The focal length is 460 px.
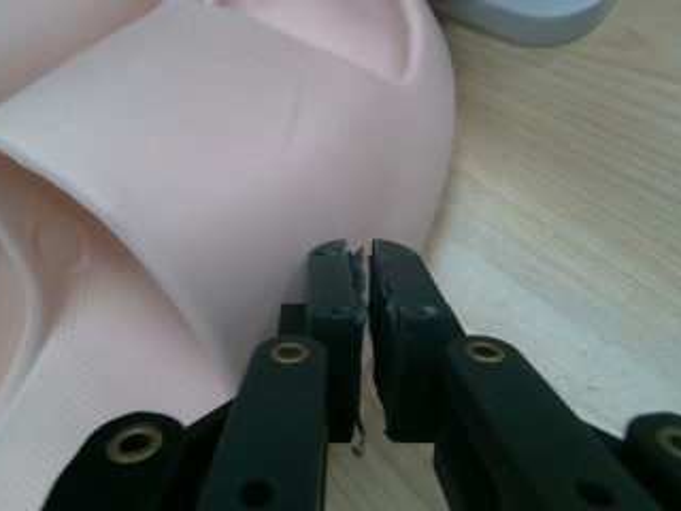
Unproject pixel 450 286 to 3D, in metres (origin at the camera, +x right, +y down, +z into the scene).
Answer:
(0.033, 0.009, 0.142)

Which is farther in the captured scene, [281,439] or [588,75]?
[588,75]

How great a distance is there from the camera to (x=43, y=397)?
134 mm

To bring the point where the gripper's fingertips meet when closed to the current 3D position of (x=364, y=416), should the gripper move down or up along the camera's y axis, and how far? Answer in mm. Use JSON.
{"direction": "down", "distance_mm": 38}

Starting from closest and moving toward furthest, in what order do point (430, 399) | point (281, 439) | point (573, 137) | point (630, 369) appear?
point (281, 439) < point (430, 399) < point (630, 369) < point (573, 137)

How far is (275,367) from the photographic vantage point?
0.07 metres

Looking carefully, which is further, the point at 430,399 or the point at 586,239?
the point at 586,239

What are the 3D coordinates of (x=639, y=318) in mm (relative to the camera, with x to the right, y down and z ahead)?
(81, 17, 128)

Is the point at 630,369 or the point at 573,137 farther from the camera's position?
the point at 573,137

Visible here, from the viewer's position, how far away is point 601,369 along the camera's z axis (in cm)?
12.6

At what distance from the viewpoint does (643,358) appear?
12.5 centimetres

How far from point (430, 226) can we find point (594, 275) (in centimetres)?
4.9

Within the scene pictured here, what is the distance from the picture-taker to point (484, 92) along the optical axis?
0.540 feet

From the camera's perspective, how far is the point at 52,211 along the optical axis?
12.7 cm

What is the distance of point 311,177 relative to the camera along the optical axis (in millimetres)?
97

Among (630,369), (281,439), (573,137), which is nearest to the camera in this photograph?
(281,439)

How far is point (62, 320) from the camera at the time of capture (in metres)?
0.14

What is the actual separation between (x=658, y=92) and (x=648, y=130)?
0.01m

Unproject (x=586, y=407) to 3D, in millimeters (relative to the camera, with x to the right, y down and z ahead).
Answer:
(65, 40, 123)

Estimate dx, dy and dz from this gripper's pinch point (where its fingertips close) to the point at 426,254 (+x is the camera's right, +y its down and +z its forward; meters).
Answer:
(0.023, -0.009, 0.035)

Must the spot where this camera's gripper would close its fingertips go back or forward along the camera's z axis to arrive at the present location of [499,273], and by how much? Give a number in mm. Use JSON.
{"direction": "forward", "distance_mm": 28}

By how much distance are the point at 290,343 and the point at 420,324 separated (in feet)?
0.07

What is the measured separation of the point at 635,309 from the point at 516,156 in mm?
58

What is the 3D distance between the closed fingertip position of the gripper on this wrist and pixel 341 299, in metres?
0.03

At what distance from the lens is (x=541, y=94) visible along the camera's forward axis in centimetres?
16.0

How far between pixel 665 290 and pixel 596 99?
0.217 ft

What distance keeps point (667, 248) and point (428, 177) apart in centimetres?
7.0
